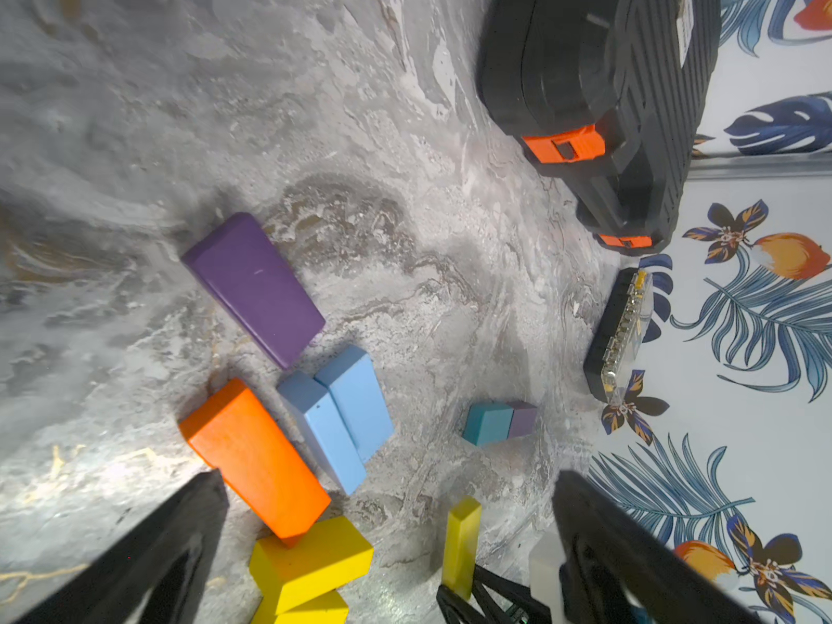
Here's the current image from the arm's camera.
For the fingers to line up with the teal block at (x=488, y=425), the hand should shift 3.4 inches to the right.
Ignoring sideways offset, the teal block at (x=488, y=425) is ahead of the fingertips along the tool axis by 6.5 inches.
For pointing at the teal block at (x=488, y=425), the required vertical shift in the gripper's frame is down.
